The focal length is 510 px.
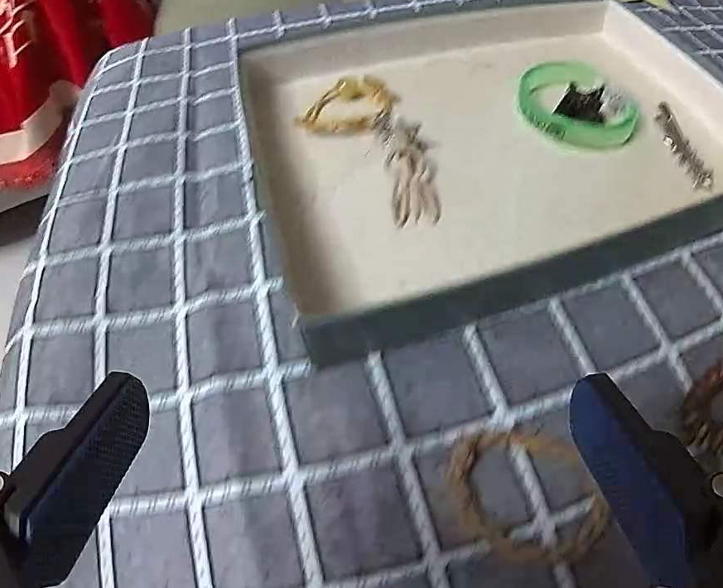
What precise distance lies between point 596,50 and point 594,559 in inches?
13.27

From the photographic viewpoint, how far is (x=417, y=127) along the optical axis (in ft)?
0.89

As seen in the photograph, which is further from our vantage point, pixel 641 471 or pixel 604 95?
pixel 604 95

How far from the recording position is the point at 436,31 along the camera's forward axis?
0.31m

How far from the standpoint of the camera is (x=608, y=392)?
3.91 inches

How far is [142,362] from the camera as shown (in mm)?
202

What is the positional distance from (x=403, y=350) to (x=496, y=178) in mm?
105

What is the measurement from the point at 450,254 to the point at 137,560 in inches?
7.01

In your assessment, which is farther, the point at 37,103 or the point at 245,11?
the point at 37,103

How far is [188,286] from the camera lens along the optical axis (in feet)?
0.73

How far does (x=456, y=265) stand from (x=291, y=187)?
92 mm

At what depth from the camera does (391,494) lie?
0.547ft

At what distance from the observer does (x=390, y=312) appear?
6.88 inches

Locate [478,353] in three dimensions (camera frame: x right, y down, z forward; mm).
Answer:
(45, 24, 195)

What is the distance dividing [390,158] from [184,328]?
134 mm

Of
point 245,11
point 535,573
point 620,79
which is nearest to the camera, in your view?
point 535,573

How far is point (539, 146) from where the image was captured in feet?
0.84

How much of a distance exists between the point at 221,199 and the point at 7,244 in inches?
42.58

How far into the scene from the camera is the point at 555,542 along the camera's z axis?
150mm

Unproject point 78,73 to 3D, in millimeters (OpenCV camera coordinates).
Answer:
(-458, -341, 673)

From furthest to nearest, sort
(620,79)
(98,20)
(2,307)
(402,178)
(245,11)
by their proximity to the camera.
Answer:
(2,307) → (98,20) → (245,11) → (620,79) → (402,178)

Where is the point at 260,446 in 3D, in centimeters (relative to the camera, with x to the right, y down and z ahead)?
(-3.7, 5.7, 18.0)

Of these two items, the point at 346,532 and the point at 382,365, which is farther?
the point at 382,365
